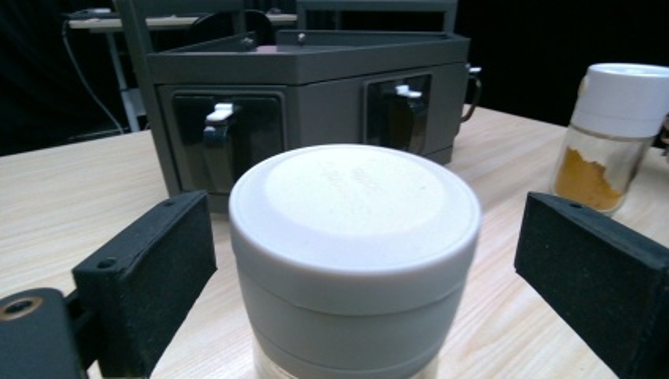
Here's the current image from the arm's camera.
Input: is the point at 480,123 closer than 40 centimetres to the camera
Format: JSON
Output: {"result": false}
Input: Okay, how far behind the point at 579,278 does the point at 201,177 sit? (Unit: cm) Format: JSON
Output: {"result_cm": 21.5}
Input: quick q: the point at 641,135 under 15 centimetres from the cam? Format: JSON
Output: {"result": false}
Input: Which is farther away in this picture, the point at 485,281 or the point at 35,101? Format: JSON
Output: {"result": "point at 35,101"}
